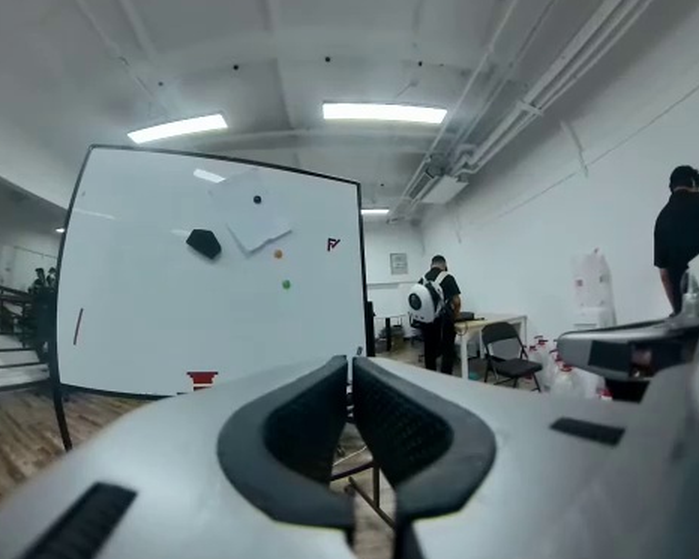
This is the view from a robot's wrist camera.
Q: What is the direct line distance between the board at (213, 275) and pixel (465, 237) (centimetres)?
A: 435.6cm
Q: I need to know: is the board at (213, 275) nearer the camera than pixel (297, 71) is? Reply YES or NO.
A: YES
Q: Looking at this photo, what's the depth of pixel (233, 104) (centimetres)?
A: 233.5cm
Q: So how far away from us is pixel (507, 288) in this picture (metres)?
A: 3.018m
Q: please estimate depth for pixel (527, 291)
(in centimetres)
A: 262.8cm
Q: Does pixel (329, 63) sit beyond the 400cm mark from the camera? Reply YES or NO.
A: NO
